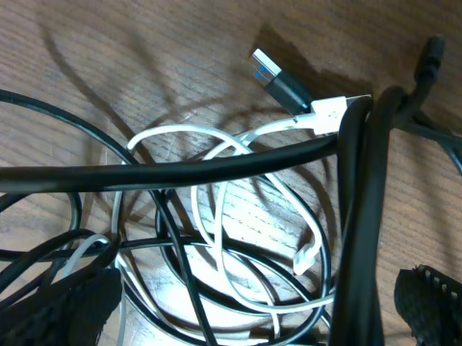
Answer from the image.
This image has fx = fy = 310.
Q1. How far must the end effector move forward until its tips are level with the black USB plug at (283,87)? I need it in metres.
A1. 0.06 metres

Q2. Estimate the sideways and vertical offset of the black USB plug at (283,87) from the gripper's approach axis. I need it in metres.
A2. right: 0.01 metres, then up: 0.05 metres

